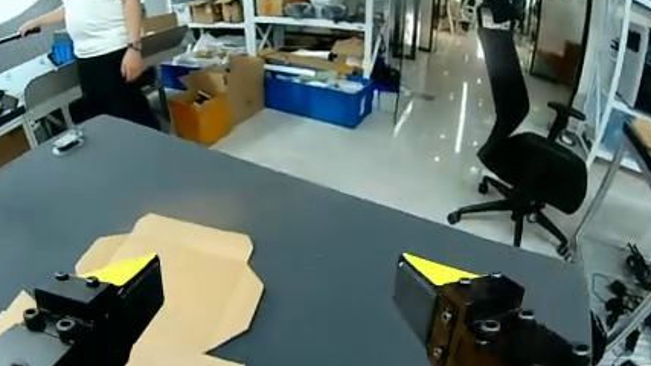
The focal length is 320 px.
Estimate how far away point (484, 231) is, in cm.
129.7
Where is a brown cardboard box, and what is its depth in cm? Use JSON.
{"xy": [198, 112], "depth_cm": 203.8}
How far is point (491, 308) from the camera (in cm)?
6.2
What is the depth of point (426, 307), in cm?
8.3
